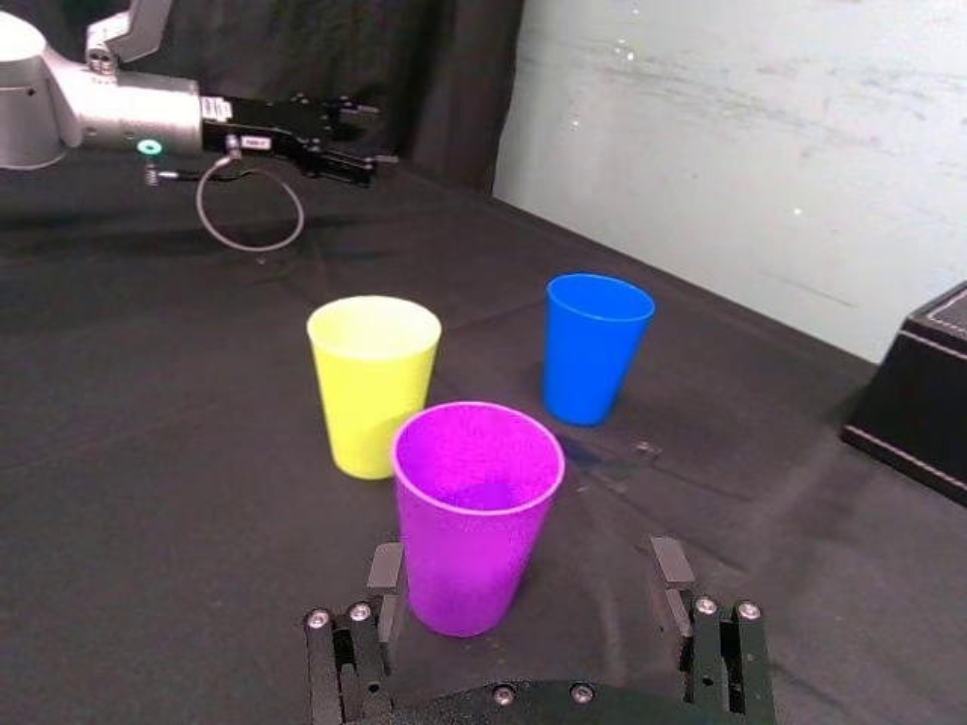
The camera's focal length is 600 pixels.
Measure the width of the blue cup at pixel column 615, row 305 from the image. My estimate is 5.2 centimeters.
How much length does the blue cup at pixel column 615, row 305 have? I'd put the blue cup at pixel column 615, row 305 at 9.4 centimeters.
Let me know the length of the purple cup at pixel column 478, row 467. Somewhere around 9.1 centimeters.
